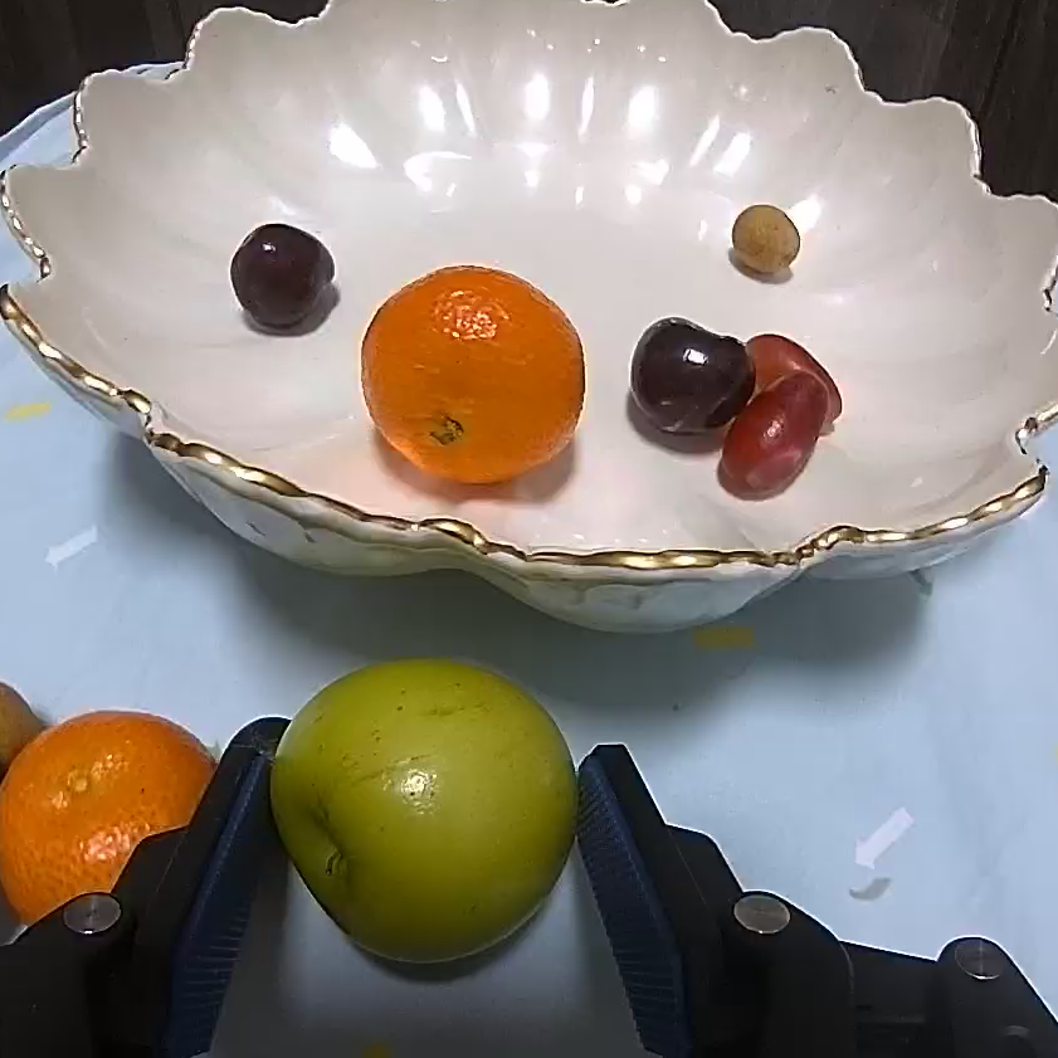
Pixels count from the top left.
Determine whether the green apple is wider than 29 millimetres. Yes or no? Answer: yes
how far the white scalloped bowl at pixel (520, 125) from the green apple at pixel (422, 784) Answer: Close to 255 millimetres.
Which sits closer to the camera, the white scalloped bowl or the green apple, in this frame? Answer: That would be the green apple.
